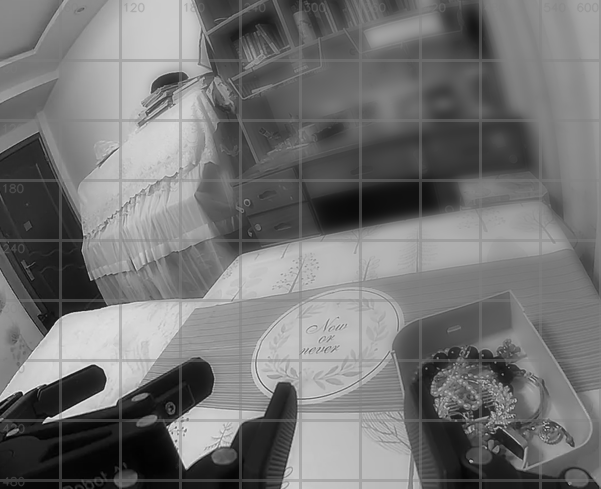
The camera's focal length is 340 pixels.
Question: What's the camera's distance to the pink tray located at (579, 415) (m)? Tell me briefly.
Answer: 0.153 metres from the camera.

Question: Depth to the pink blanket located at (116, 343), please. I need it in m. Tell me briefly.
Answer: That's 0.988 metres.

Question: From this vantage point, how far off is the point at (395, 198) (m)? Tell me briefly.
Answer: I'd estimate 1.242 metres.

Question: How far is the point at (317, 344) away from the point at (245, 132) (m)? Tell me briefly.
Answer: Just about 1.399 metres.

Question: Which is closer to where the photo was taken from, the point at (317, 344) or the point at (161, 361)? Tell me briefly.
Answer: That would be the point at (317, 344).

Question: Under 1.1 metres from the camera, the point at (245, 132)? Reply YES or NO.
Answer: NO

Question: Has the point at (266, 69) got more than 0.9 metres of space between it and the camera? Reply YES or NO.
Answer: YES

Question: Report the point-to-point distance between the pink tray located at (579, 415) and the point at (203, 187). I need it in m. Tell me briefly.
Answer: Roughly 1.540 metres.

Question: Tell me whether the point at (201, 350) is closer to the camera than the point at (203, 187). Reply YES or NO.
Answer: YES

